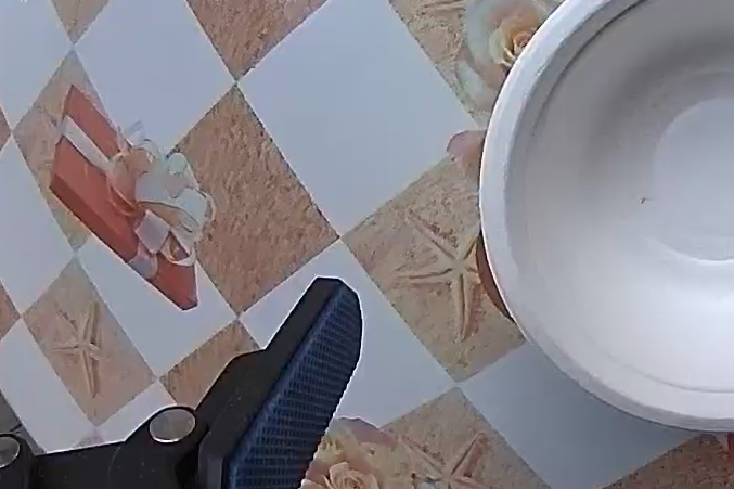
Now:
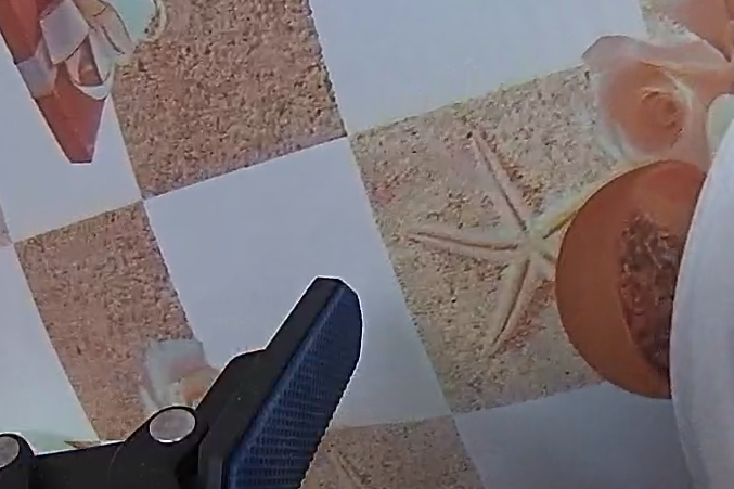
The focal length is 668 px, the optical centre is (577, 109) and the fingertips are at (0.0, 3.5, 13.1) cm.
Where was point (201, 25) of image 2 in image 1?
[237, 202]
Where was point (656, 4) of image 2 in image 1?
[476, 107]
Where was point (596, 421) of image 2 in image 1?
[539, 363]
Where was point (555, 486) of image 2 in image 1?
[537, 416]
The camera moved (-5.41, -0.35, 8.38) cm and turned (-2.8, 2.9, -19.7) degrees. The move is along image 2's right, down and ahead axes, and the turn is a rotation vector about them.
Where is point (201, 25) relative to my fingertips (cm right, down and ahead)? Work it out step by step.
Same point in image 1: (237, 202)
Lens distortion: too large to triangulate
Estimated depth: about 13.0 cm
Right of the camera: about -8.3 cm
Down from the camera: about -1.9 cm
Offset = (right, down, depth) - fingertips = (-8.3, -1.9, 13.0) - (0.0, 3.5, 13.1) = (-8.3, -5.4, -0.1) cm
Between the fingers? no
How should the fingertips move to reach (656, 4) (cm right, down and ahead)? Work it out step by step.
Same point in image 1: (476, 107)
Lens distortion: small
Corrected for the turn = (476, 107) rotated by (2.8, -2.9, 19.7) degrees = (454, 35)
Parallax in x = 454 - 656 = -202 px
Pixels from centre = 454 - 577 = -123 px
Depth = (focal length * move right - pixels from centre * move ahead) / parallax = (668 * (-5.41) - (-123) * 8.38) / (-202) = (-3613.88 - (-1030.74)) / (-202) = -2583.14 / (-202) = 12.8 cm
Right of the camera = (x - centre x) * depth / focal length = (656 - 577) * 12.8 / 668 = 1.5 cm
Down from the camera = (y - centre y) * depth / focal length = (4 - 109) * 12.8 / 668 = -2.0 cm
Offset = (right, down, depth) - fingertips = (1.5, -2.0, 12.8) - (0.0, 3.5, 13.1) = (1.5, -5.5, -0.3) cm
Between the fingers? no
